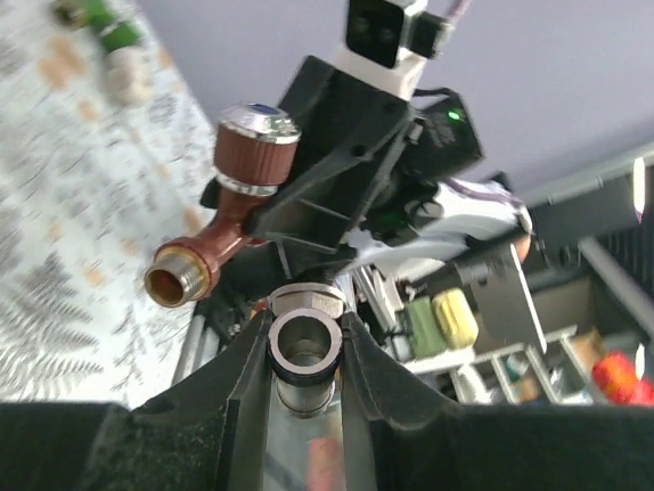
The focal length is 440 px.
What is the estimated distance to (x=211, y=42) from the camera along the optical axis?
26.64 inches

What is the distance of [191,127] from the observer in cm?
61.2

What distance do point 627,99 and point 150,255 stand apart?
0.81 metres

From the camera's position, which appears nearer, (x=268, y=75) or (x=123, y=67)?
(x=123, y=67)

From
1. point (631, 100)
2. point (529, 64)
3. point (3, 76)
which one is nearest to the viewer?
point (3, 76)

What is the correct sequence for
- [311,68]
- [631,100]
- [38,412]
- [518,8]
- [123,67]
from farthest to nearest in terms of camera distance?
1. [631,100]
2. [518,8]
3. [123,67]
4. [311,68]
5. [38,412]

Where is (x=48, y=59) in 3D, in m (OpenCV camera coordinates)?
(-0.235, -0.157, 0.370)

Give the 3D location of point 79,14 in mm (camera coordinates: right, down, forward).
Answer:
(-227, -212, 404)

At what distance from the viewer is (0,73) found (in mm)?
314

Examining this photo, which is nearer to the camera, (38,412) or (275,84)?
(38,412)

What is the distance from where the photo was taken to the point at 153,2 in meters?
0.64

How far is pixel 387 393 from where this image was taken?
0.08 m

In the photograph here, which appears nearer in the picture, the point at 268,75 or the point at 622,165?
the point at 268,75

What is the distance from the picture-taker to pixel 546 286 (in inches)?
196.65

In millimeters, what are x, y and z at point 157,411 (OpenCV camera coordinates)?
(-26, 25, 66)

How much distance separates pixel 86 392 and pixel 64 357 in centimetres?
2.7

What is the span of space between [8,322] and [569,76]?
2.725 feet

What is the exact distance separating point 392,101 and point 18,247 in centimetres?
24.7

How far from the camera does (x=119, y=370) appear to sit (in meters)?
0.31

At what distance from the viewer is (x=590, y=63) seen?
0.73 meters

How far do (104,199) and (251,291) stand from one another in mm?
205

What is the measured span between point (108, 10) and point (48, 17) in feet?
0.24

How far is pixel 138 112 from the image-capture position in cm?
48.3
